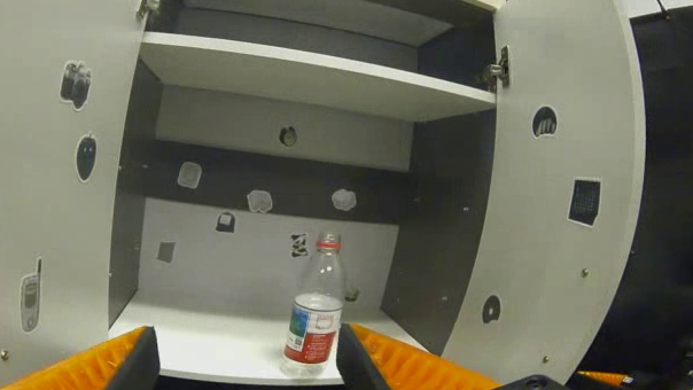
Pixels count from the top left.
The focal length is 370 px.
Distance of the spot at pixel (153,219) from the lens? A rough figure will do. Somewhere near 63 centimeters.
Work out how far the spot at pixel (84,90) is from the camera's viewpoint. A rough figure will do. Approximately 22 centimeters.
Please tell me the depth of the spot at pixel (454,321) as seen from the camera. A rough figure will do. The spot at pixel (454,321) sits about 53 centimeters away.
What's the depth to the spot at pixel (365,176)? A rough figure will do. I'd estimate 74 centimeters.
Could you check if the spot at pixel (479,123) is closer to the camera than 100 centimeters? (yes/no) Yes
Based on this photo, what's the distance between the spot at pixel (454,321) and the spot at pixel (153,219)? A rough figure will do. Roughly 57 centimeters.
